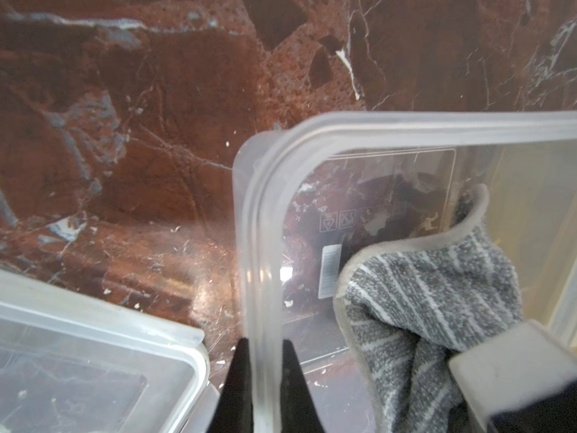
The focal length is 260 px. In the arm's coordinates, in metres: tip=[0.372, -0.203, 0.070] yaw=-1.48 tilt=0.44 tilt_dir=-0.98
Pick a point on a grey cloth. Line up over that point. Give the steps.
Grey cloth: pixel (433, 295)
Spot straight below the gripper: (271, 354)
Error right in the image ≈ 0.097 m
Error up in the image ≈ -0.005 m, after correcting for the viewing angle (in raw pixels, the point is above the landing spot)
Image right, in the arm's axes = (cos(yaw), sin(yaw)) = (cos(-1.48), sin(-1.48)) = (0.091, -0.996)
Image up, in the arm's axes = (-sin(yaw), cos(yaw)) = (0.996, 0.091)
Move = error right × image right + error up × image up = 0.097 × (0.091, -0.996) + (-0.005) × (0.996, 0.091) = (0.004, -0.097) m
Target = tip + move = (0.372, -0.203) + (0.004, -0.097) = (0.376, -0.300) m
Distance to move = √(0.004² + (-0.097)²) = 0.097 m
Already lined up (within 0.02 m)? 0.097 ≥ 0.02, so no
